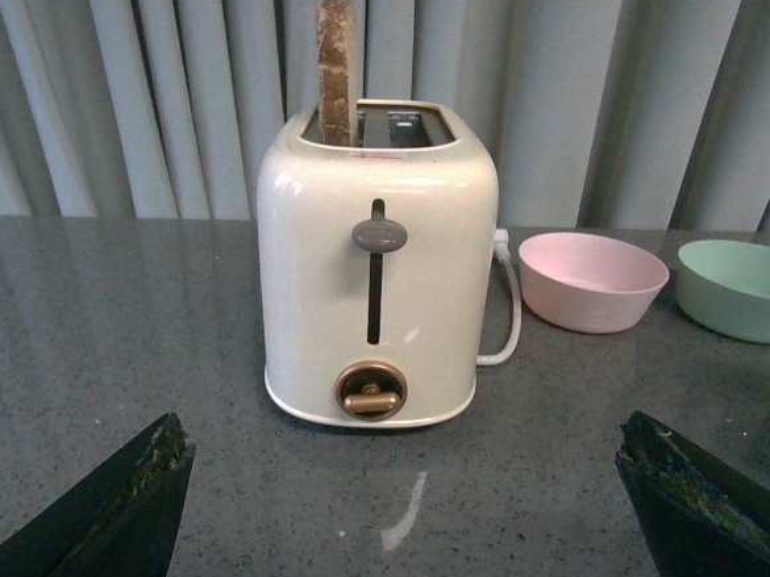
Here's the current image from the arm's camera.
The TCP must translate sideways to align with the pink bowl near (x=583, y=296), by 16.8 centimeters to the right.
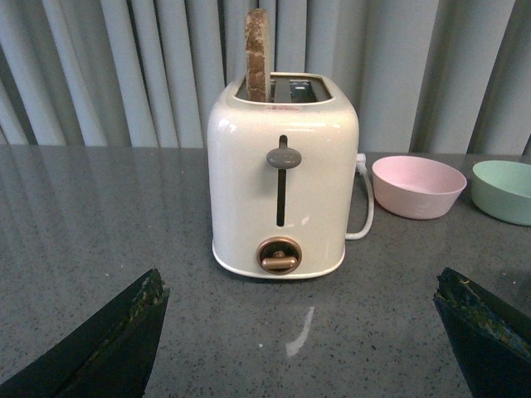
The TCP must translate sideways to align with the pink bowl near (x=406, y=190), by 16.1 centimeters to the right.
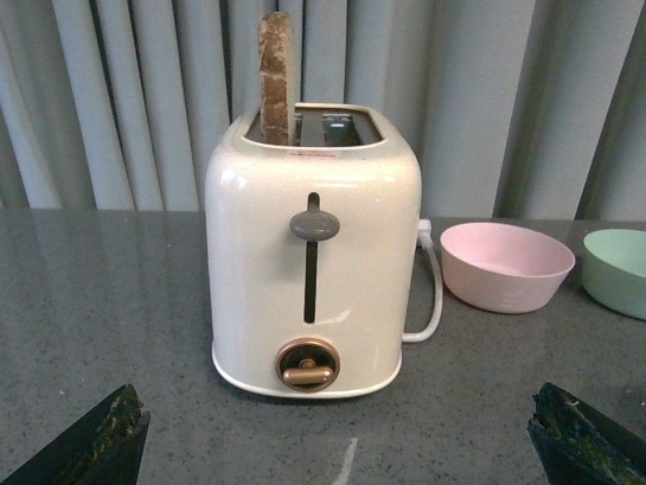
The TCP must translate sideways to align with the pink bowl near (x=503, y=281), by 17.2 centimeters to the right.
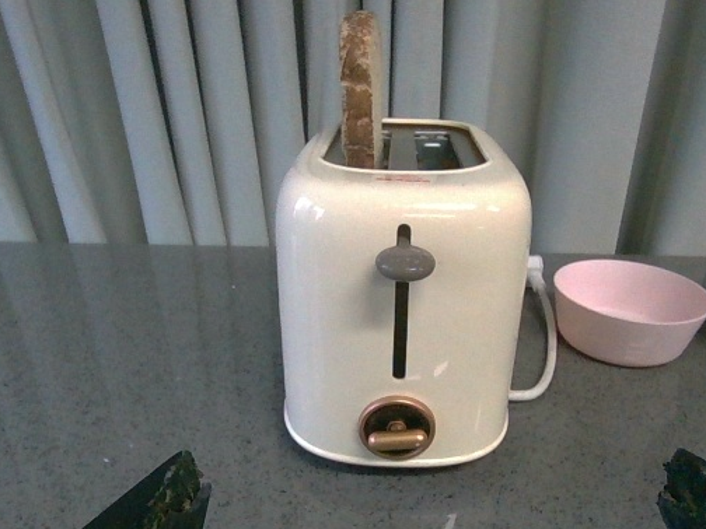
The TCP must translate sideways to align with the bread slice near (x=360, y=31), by 1.5 centimeters to the left.
